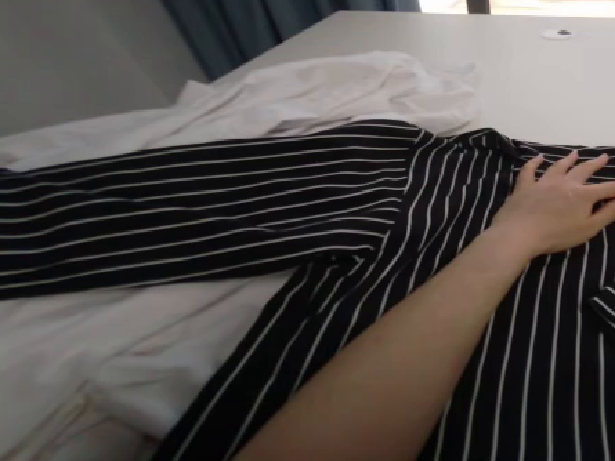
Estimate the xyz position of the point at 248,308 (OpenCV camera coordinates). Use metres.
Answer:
(-0.028, 0.061, 0.343)

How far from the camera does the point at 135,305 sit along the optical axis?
0.344 metres

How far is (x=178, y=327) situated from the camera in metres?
0.339

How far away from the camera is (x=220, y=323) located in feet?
1.113

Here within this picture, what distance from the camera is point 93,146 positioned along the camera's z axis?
0.453m

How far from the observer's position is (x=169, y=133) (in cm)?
44.4

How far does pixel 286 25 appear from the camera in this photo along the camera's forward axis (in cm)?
125.6

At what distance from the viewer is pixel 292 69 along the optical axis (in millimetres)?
496

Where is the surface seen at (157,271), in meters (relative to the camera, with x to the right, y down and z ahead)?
(-0.078, 0.027, 0.349)

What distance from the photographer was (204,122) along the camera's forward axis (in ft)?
1.451

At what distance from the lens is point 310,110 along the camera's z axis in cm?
43.5
